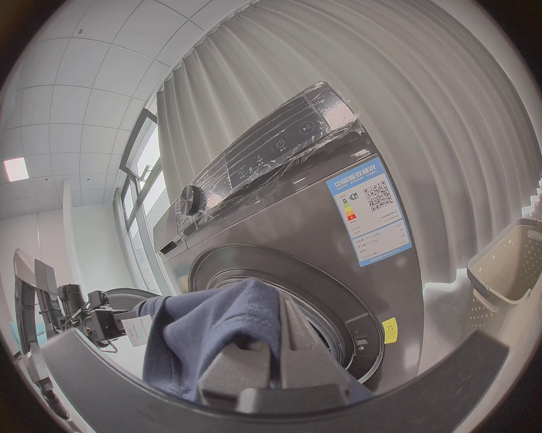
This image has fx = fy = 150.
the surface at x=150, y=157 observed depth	63 inches.
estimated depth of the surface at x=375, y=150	5 inches.
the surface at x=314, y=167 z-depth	6 inches.
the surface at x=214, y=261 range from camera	11 inches.
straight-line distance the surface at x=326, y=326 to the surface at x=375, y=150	10 inches.
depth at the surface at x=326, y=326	7 inches.
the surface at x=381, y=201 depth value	5 inches.
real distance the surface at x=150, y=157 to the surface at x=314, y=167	93 inches.
